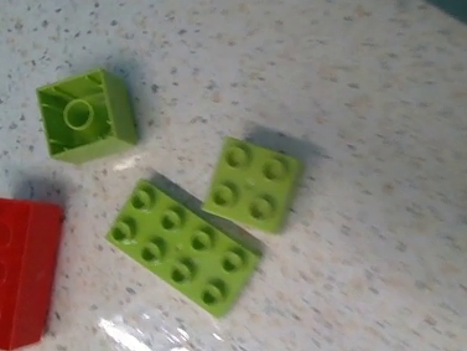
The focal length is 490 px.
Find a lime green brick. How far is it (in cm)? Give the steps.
Position in the image: (165, 236)
Opposite edges: (122, 211), (242, 287)
Size in pixels = sqrt((242 - 122)^2 + (287 - 211)^2) = 142 px
Real size ≈ 6.3 cm
Depth = focal length * real size / size in pixels = 490 * 6.3 / 142 = 21.7 cm
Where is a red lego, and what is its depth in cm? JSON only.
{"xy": [11, 236], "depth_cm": 20.5}
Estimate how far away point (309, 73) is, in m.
0.211
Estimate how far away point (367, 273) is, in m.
0.203
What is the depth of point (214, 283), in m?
0.203
